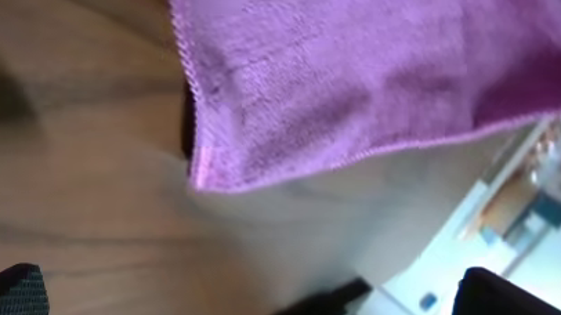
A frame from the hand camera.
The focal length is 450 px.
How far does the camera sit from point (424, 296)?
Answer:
3.260 m
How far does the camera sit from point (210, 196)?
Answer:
0.202 m
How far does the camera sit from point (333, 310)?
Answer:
0.493 m
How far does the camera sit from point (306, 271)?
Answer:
0.395 m
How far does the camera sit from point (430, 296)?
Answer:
3.247 m
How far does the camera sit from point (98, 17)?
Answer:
0.106 m
